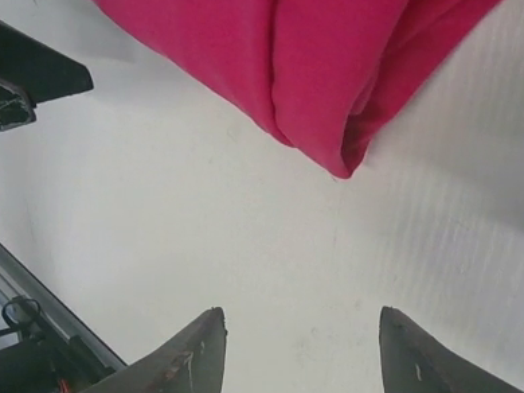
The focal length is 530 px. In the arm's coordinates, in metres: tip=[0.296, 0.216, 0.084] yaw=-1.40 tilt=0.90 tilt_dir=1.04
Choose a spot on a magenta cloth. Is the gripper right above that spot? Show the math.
Magenta cloth: pixel (319, 28)
Going straight down, the gripper lands at: (437, 256)
Gap right in the picture ~ -0.020 m
Gap up in the picture ~ 0.079 m
Picture right, in the arm's axes = (cos(yaw), sin(yaw)) = (cos(-1.40), sin(-1.40)) = (0.170, -0.985)
Picture up, in the arm's axes = (-sin(yaw), cos(yaw)) = (0.985, 0.170)
Move = gap right * picture right + gap up * picture up = -0.020 * (0.170, -0.985) + 0.079 * (0.985, 0.170) = (0.074, 0.033) m
Target = tip + move = (0.296, 0.216) + (0.074, 0.033) = (0.370, 0.249) m
Distance to move = sqrt(0.074**2 + 0.033**2) = 0.081 m
Lined up (within 0.02 m)? 0.081 >= 0.02, so no
